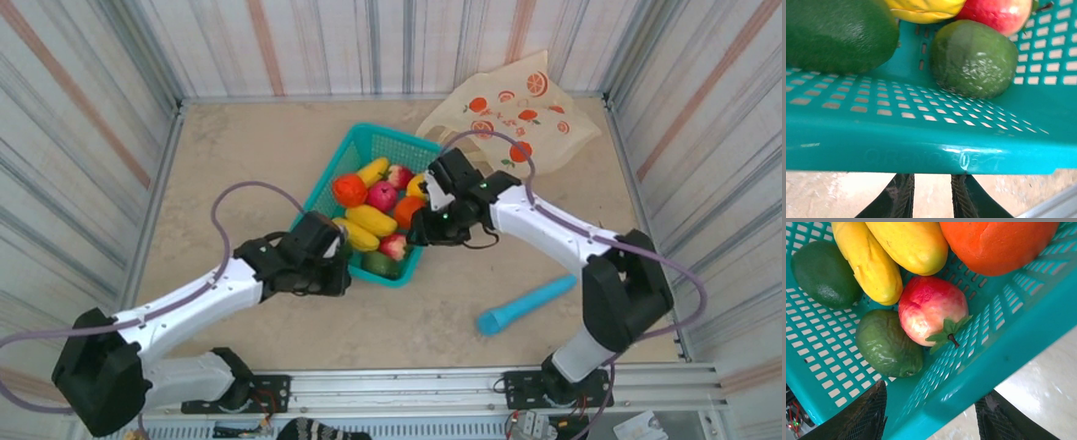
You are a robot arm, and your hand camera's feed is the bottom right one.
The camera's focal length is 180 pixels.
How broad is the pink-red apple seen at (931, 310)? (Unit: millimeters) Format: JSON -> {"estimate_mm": 54}
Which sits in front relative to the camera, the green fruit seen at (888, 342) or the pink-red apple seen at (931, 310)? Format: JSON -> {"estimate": "pink-red apple"}
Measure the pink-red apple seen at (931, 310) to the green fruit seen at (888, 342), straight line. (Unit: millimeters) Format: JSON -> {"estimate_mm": 52}
